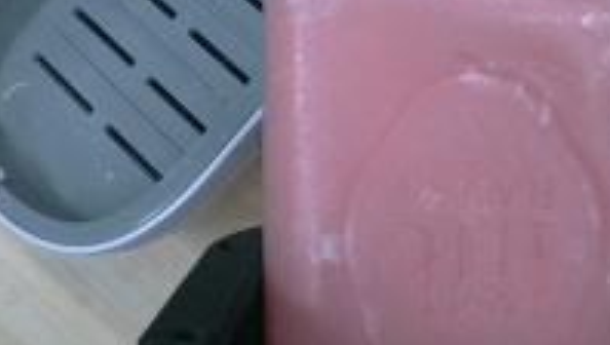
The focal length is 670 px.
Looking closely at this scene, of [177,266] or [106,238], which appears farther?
[177,266]

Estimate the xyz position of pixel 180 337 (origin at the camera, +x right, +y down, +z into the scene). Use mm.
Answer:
(-13, 18, 73)

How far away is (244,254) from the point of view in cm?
9.3

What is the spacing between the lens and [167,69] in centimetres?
18.0

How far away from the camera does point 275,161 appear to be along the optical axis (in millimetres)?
83

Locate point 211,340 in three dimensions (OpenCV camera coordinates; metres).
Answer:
(-0.010, 0.018, 0.071)

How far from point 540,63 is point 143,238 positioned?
107 millimetres

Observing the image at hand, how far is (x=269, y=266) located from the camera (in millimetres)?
85

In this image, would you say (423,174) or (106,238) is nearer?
(423,174)

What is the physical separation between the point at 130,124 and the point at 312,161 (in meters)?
0.109

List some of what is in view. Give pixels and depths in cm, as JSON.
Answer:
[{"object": "pink soap bar", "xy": [469, 235], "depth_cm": 7.8}]

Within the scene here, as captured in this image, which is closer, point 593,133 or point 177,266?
point 593,133

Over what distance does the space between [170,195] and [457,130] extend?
0.290 feet

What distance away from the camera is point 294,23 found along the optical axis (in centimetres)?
8.1

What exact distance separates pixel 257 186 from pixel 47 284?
7.3cm

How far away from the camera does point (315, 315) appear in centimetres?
8.1

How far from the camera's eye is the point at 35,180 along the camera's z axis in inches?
7.09

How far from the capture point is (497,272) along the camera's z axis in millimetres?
77
